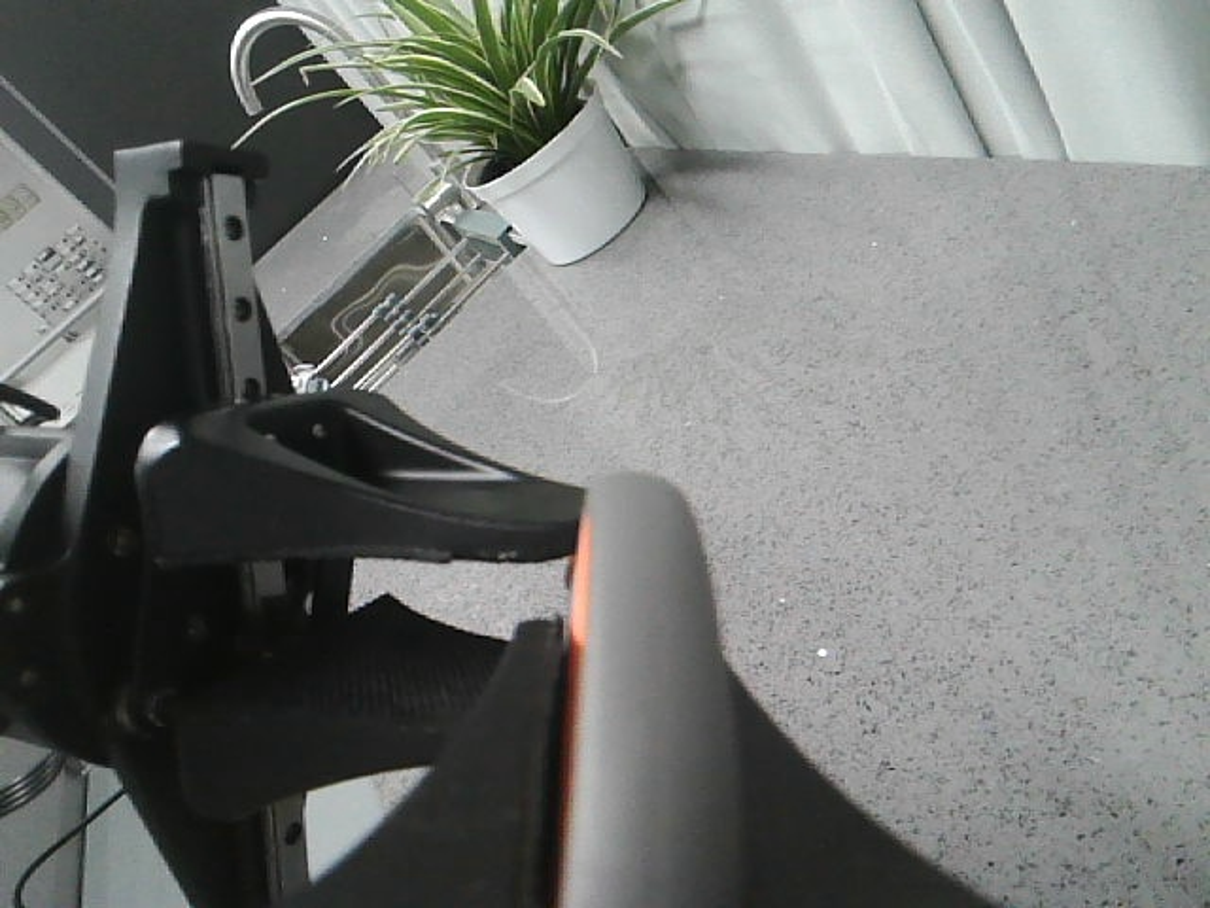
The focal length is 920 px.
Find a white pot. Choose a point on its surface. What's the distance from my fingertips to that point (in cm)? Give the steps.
Where the fingertips would meet: at (617, 685), depth ≈ 11.7 cm
White pot: at (551, 171), depth ≈ 97.6 cm
Ahead = object depth − fingertip depth = 97.6 − 11.7 = 85.9 cm
Right of the fingertips ≈ -6.5 cm
Down from the fingertips ≈ -30.8 cm
Total distance = √(ahead² + right² + down²) = √(85.9² + (-6.5)² + (-30.8)²) = 91.5 cm
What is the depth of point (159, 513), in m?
0.17
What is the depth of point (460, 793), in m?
0.08
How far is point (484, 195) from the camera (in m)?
1.02
